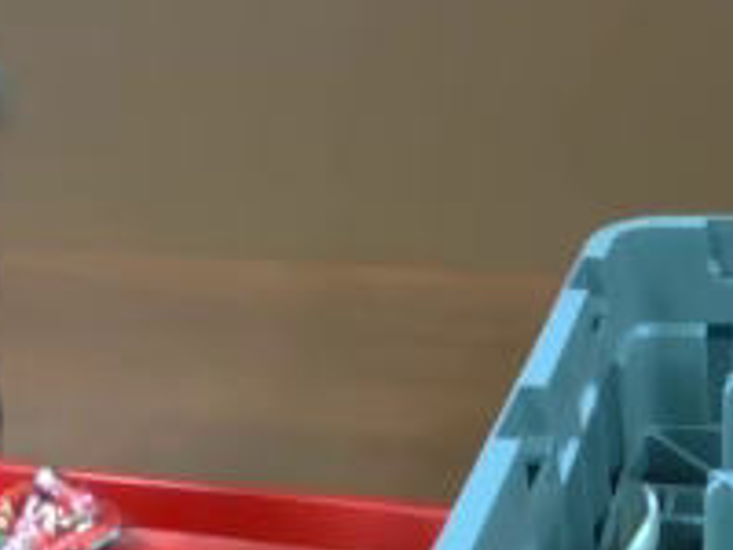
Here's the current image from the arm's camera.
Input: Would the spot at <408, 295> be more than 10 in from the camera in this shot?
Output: Yes.
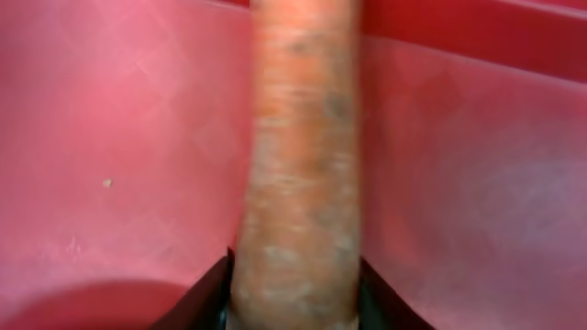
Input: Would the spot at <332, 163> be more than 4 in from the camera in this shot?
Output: No.
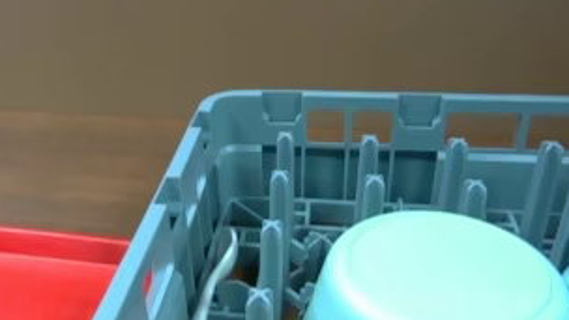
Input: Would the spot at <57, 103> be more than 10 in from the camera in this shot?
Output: Yes.
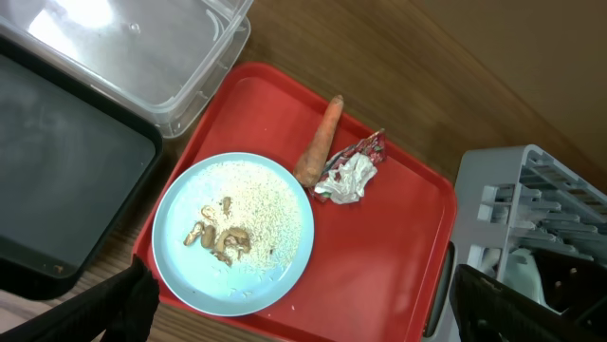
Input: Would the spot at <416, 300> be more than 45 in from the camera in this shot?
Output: No.
